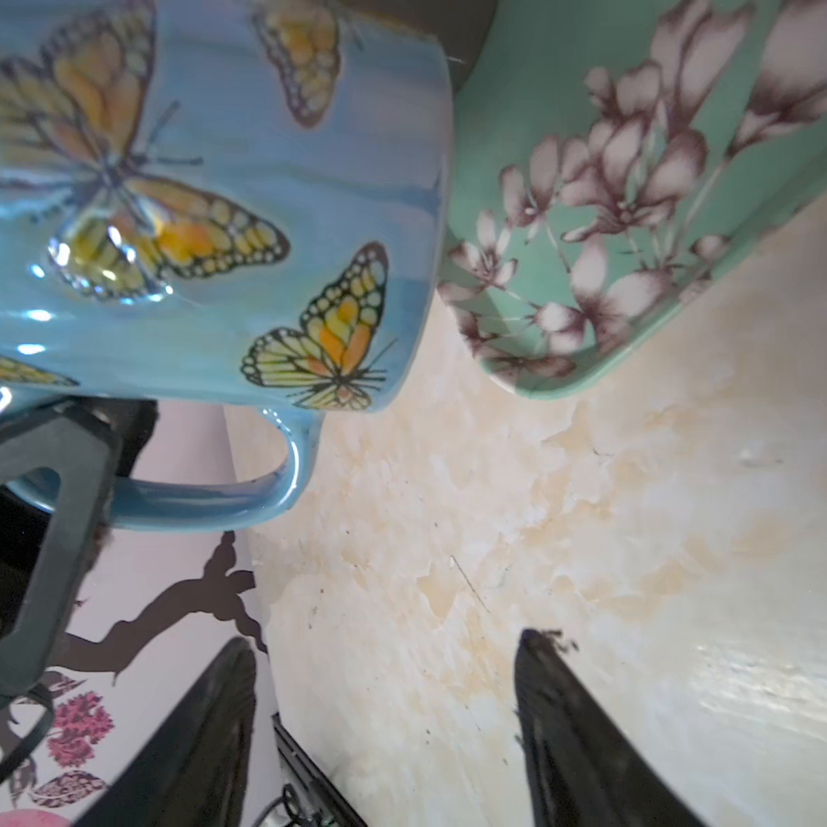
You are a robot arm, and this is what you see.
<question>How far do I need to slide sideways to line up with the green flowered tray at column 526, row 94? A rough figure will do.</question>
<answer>2 in to the right</answer>
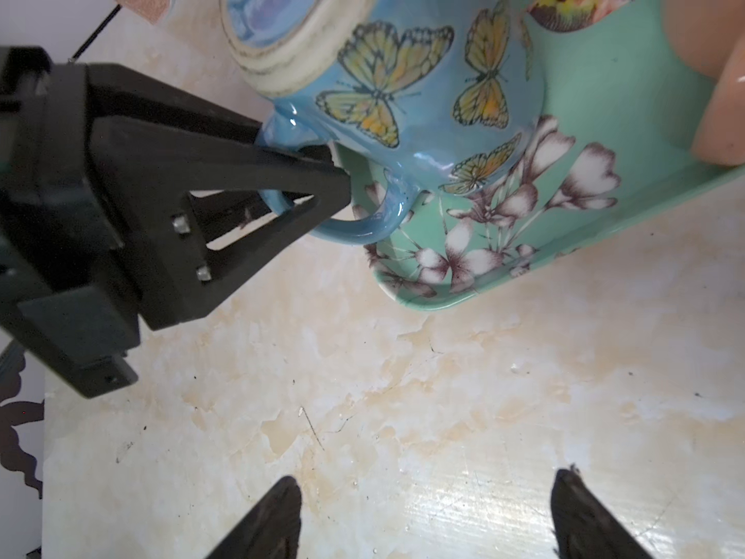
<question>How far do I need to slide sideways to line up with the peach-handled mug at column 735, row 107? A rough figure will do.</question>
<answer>4 in to the right</answer>
